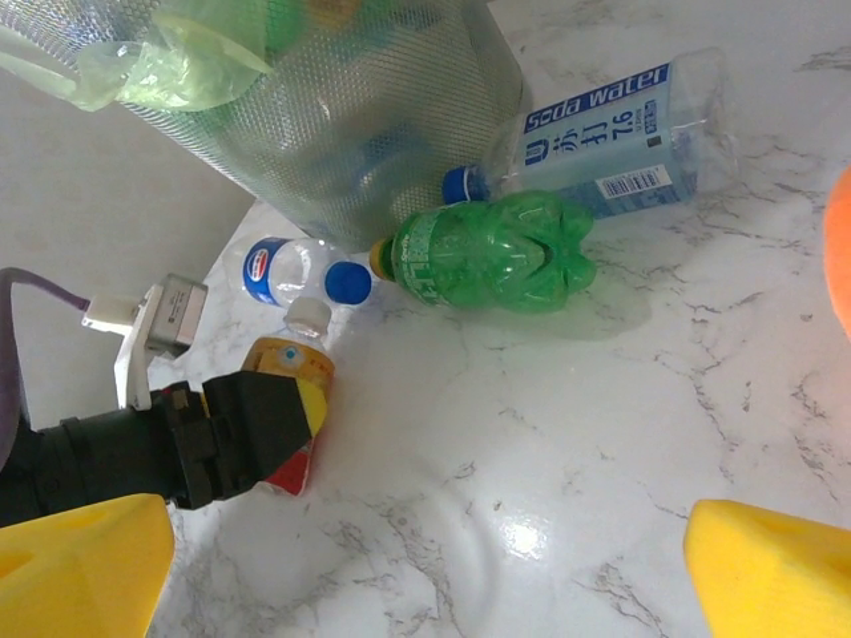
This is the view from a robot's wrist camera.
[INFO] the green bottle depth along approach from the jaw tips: 17.2 centimeters.
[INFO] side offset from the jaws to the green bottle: Right 3.3 centimeters.
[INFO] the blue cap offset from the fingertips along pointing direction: 27.2 centimeters.
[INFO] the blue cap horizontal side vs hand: Left.
